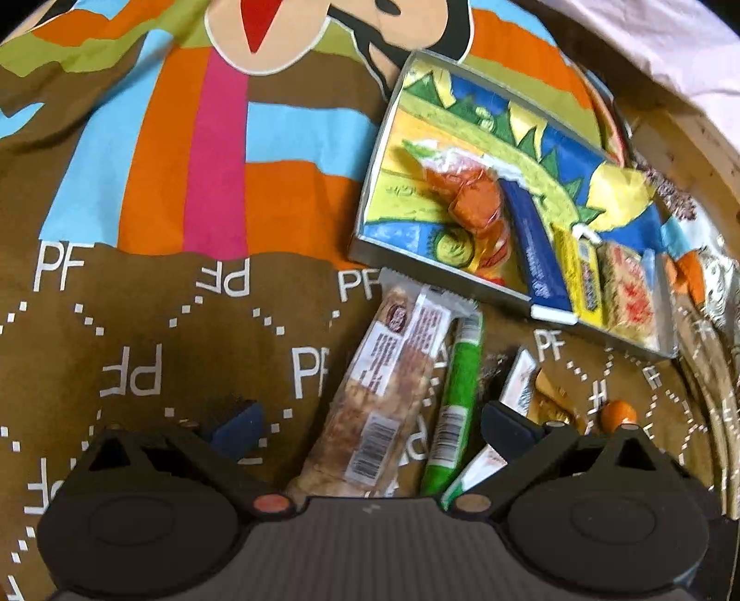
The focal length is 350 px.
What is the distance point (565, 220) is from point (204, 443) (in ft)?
1.174

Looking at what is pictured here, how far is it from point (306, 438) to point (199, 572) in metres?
0.119

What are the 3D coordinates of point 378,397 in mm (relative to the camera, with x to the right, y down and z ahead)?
(2, 35, 156)

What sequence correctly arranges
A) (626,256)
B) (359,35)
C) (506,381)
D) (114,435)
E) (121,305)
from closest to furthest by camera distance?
(114,435) → (121,305) → (506,381) → (359,35) → (626,256)

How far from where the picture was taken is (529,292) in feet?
0.720

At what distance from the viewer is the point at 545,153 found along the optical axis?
0.327 m

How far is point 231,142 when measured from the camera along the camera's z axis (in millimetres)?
200

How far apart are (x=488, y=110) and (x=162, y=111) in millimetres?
321

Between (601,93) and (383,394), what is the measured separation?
619 mm

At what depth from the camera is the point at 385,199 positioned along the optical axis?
247 mm

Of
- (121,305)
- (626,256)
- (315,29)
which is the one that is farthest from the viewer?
(626,256)

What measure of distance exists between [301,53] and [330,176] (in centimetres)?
12.9

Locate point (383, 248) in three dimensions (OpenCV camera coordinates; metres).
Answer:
(0.006, -0.043, 0.200)

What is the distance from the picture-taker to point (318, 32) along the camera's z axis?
8.86 inches

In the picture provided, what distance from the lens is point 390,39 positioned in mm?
266

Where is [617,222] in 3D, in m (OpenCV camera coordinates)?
(0.305, -0.124, 0.337)

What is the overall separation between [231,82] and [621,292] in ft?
1.293

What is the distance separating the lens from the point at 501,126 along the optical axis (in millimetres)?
315

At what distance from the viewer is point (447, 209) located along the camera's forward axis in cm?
26.0

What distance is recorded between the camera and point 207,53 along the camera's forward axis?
0.194 metres

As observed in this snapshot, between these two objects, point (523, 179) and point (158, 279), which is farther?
point (523, 179)

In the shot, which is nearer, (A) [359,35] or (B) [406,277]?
(B) [406,277]

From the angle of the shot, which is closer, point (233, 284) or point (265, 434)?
point (265, 434)
